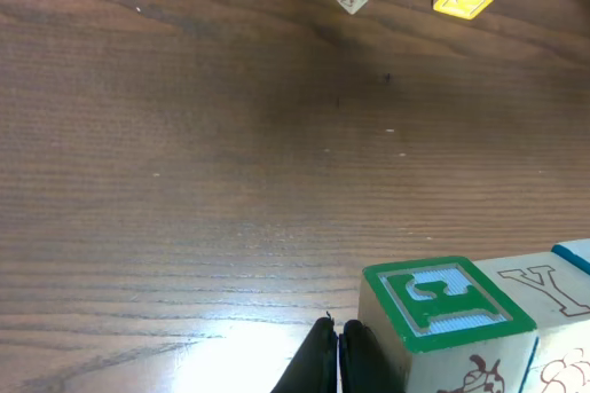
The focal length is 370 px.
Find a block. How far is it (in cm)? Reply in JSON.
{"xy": [451, 328], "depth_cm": 7.5}
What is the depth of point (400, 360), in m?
0.073
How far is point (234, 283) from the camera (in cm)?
22.0
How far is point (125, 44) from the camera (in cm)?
20.7
